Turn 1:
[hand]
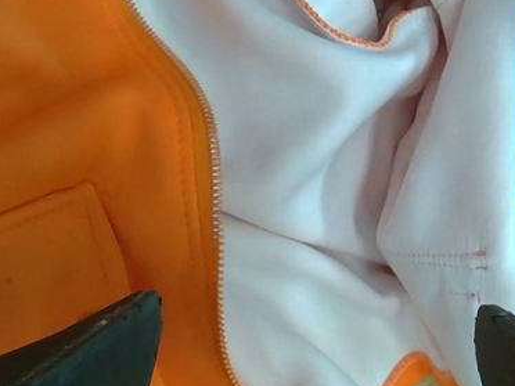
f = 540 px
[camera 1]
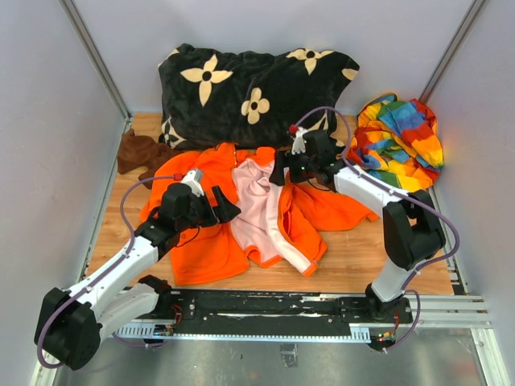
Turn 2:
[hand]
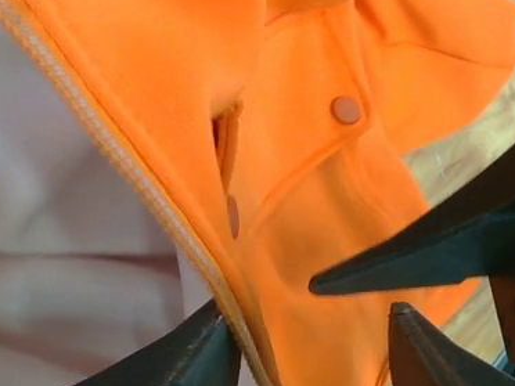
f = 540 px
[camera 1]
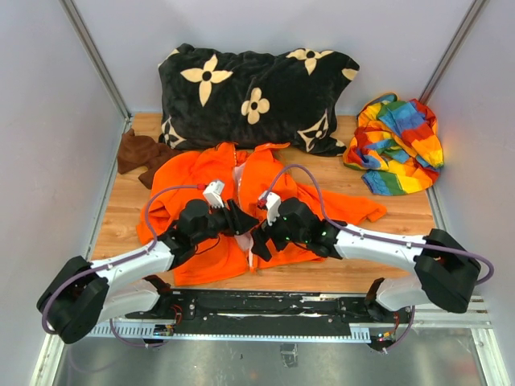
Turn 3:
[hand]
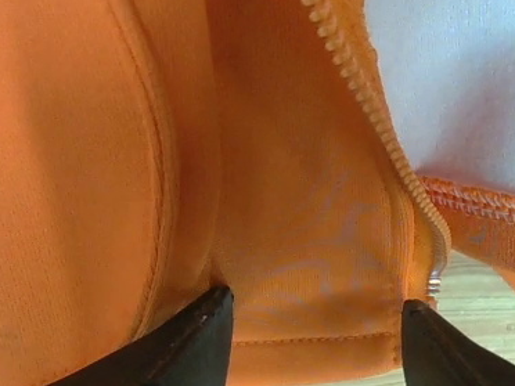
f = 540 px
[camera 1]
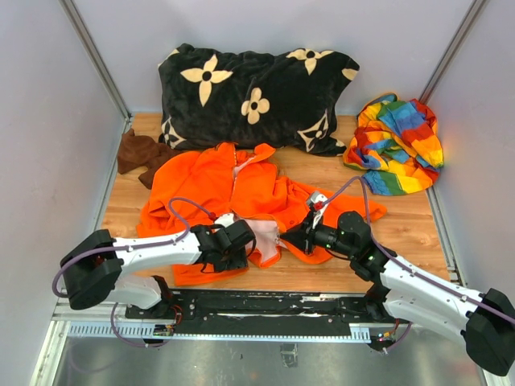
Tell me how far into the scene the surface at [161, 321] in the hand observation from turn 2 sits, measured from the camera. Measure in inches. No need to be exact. Depth: 9 inches.
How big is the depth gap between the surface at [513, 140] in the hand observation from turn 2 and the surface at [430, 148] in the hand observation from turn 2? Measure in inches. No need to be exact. It's 4 inches deeper.
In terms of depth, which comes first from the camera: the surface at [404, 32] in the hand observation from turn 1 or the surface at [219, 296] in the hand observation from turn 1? I'd say the surface at [219, 296] in the hand observation from turn 1.
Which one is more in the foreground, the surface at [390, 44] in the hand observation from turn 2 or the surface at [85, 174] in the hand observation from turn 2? The surface at [85, 174] in the hand observation from turn 2 is in front.
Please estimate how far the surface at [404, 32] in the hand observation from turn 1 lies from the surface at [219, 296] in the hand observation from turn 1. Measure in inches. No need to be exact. Just about 6 inches.
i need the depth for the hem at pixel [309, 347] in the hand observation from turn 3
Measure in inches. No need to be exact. Roughly 6 inches.
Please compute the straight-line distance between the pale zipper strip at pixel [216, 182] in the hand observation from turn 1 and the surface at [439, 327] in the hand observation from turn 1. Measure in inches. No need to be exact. Around 6 inches.
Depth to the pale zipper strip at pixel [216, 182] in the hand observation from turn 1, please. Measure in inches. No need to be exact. It's 8 inches away.
